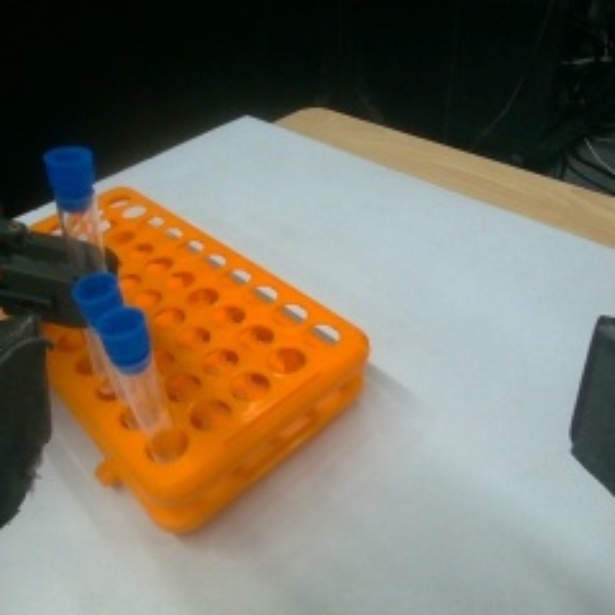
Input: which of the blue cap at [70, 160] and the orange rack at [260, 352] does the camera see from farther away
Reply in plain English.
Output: In terms of distance to the camera, between the blue cap at [70, 160] and the orange rack at [260, 352] the larger belongs to the orange rack.
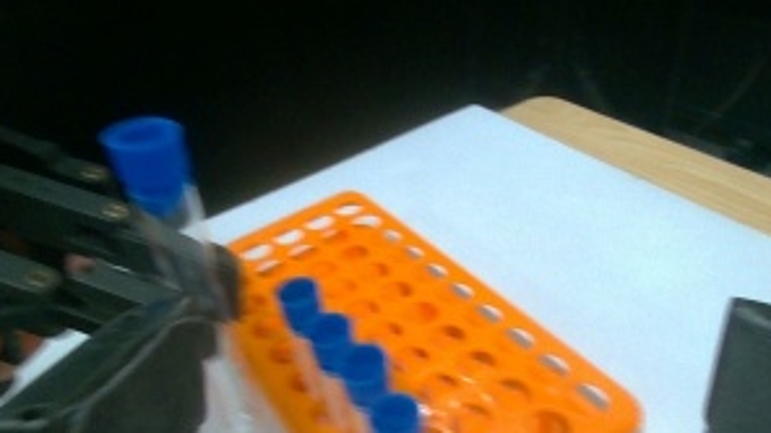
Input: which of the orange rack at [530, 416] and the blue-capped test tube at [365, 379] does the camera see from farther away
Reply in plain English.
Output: In terms of distance to the camera, between the orange rack at [530, 416] and the blue-capped test tube at [365, 379] the larger belongs to the orange rack.
